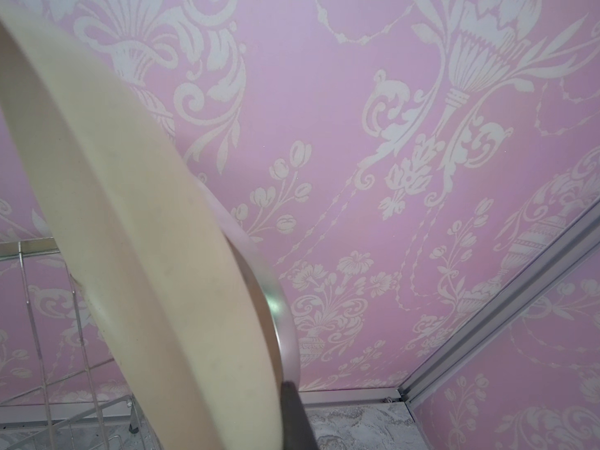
Prompt: how far left or right do the fingers have to go to be in line with the dish rack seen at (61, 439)
(Unit: cm) Count right as positive.
Response: -27.8

Prompt: How much should the hand move up or down, in its own frame, to line up with the dish rack, in cm? Positive means down.
Response: 30.8

Prompt: How far does the TCP still need to travel forward to reach the level of the dish rack, in cm?
Response: 16.4

